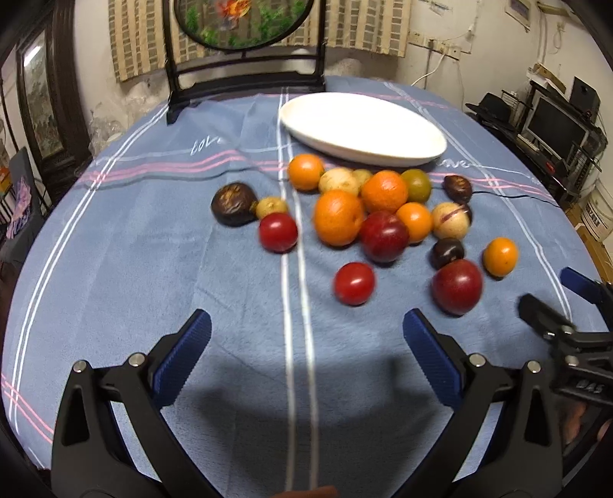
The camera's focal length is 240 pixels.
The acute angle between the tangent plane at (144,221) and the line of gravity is 90 deg.
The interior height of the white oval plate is 3.1 centimeters.
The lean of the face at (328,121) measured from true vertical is 85 deg.
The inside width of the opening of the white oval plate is 23.9 centimeters.
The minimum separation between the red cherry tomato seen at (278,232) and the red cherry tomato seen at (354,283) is 4.4 centimeters.
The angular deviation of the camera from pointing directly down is 37 deg.
